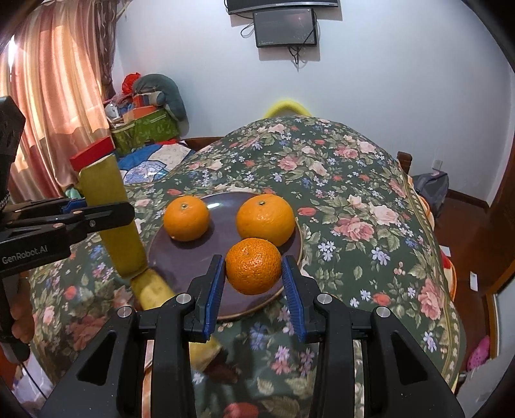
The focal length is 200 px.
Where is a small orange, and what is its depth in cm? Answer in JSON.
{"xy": [186, 216], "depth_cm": 23.8}
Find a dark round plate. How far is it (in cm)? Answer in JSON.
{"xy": [179, 261], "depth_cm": 23.7}
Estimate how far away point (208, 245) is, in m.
0.254
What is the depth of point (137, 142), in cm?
133.2
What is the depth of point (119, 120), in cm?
129.7
